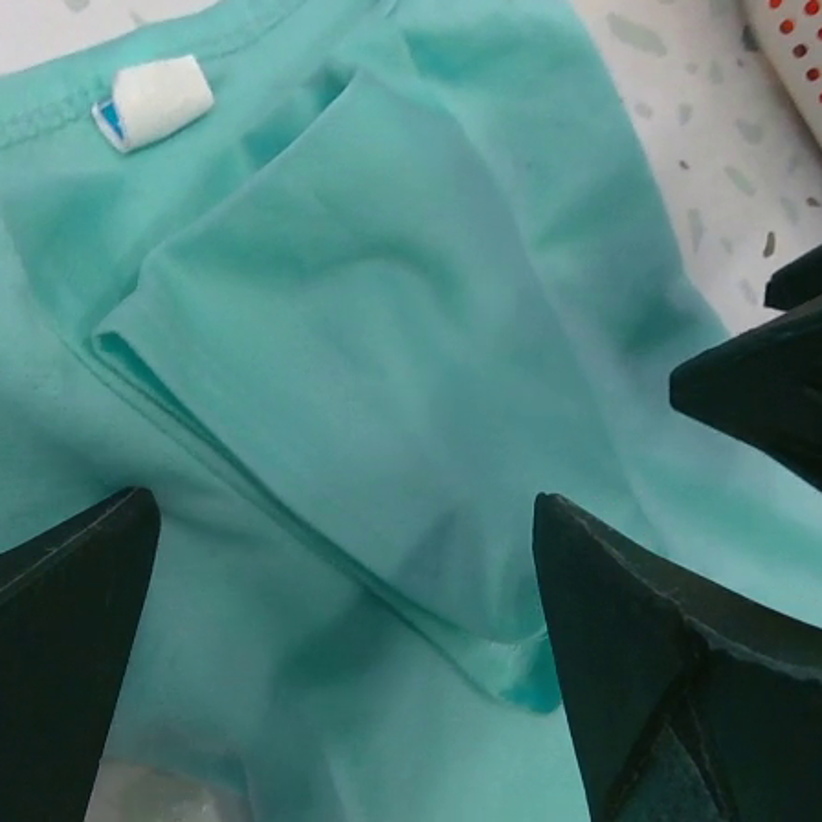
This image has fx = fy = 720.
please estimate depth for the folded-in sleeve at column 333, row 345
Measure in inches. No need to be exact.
The camera is 7 inches from the folded-in sleeve at column 333, row 345.

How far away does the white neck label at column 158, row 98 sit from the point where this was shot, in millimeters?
168 millimeters or so.

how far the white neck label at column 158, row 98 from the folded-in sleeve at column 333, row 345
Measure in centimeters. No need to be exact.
Just about 7 centimeters.

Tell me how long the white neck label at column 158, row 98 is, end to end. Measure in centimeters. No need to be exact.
About 3 centimeters.

